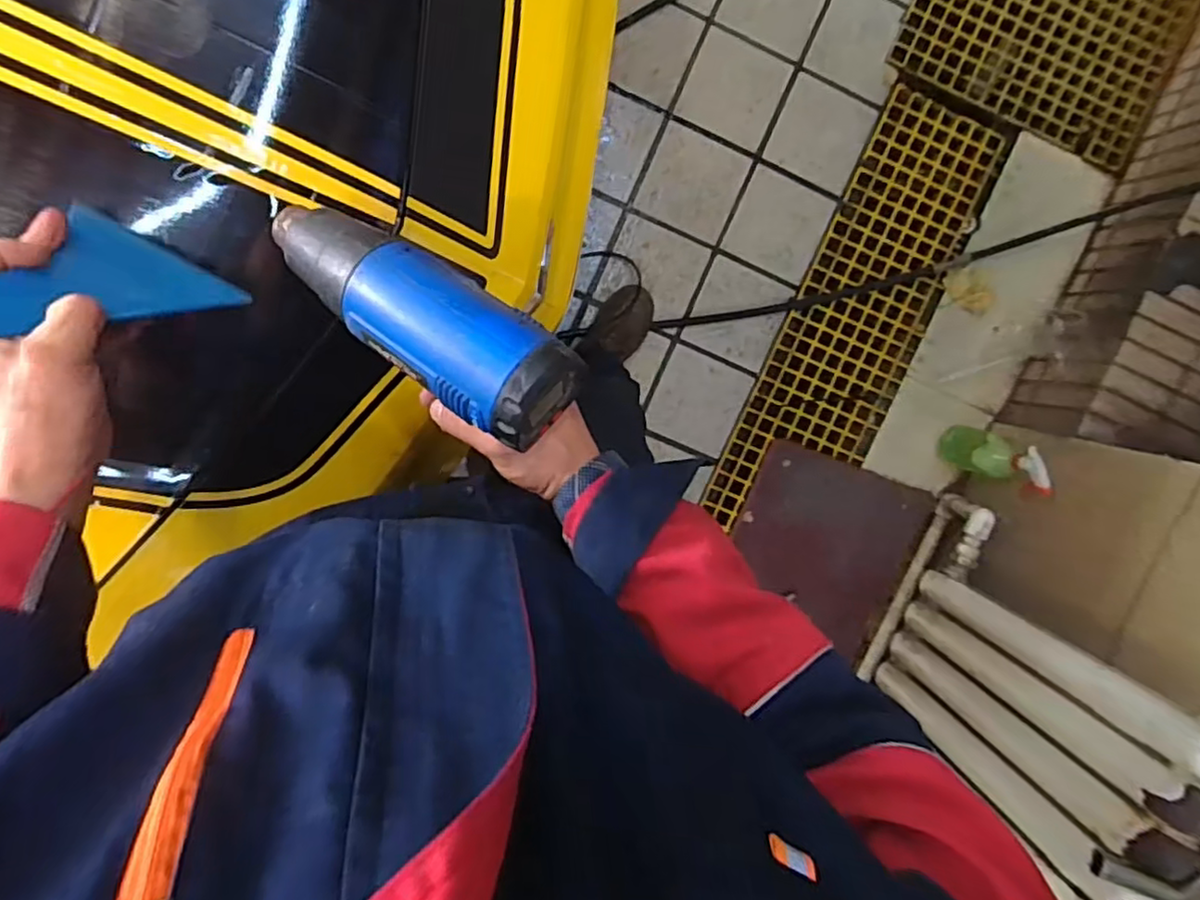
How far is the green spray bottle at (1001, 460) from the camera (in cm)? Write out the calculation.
Opposite edges: (936, 447), (1050, 475)
Actual span ≈ 24.0 cm
Span in pixels = √((1050 − 936)² + (475 − 447)²) = 117 px
Focal length ≈ 660 px
Depth = focal length × actual span ÷ span in pixels = 660 × 24.0 ÷ 117 = 135.4 cm
